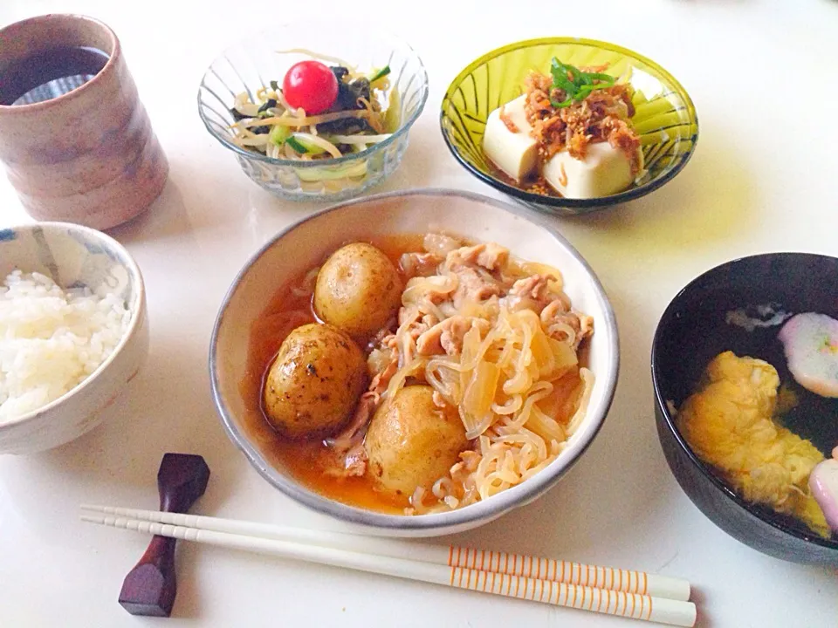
Input: Distance, the chilled tofu block at (589,172) to the dark wooden chopstick rest at (160,551)? Reply in plain English.
Output: They're about 24.6 centimetres apart.
Input: depth from camera for the dark wooden chopstick rest
Reply in plain English.
Output: 32.5 centimetres.
Input: how far away is the simmered potato at (413,440) from the camera in this shot
Reply in plain English.
Output: It's roughly 33.3 centimetres from the lens.
Input: The glass bowl at (506,83) nearer to the lens than the spot at pixel (291,439)? Write 1 for yes and 0 for no.
Output: 0
Input: I'd like the distance from the camera to the white chopstick with orange stripes at (435,553). Reply in plain English.
Output: 32.1 centimetres from the camera.
Input: What is the true 3D distance from the simmered potato at (413,440) to the glass bowl at (506,83)? Reply in plain English.
Output: They're about 23.1 centimetres apart.
Input: Compute the depth of the chilled tofu block at (589,172) in camera coordinates. Reply in plain English.
Output: Estimated at 41.2 centimetres.
